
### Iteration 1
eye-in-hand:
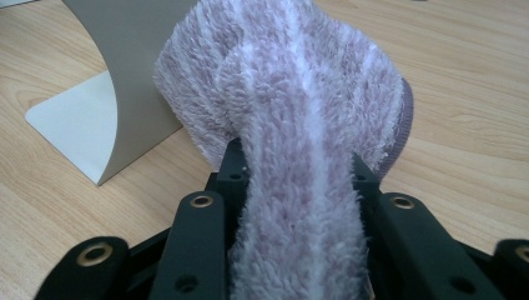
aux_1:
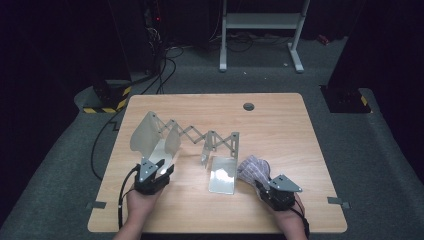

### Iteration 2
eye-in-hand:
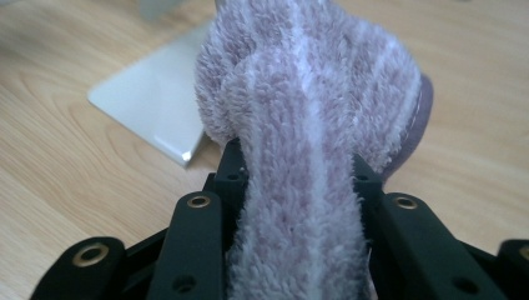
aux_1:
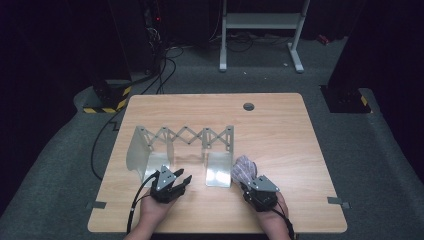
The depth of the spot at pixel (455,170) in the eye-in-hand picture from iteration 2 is 6.2 in.
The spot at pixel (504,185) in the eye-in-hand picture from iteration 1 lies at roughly 6.2 in from the camera.
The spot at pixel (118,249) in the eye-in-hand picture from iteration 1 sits 2.3 in from the camera.
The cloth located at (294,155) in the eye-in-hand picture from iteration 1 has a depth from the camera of 2.9 in.
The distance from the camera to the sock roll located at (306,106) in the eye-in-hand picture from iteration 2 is 3.0 in.
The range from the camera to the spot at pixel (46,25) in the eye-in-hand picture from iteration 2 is 8.0 in.
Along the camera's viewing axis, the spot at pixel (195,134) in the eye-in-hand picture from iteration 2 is 6.1 in out.
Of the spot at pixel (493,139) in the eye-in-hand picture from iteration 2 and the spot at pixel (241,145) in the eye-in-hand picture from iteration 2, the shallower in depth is the spot at pixel (241,145) in the eye-in-hand picture from iteration 2.
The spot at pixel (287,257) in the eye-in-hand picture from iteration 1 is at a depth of 2.5 in.
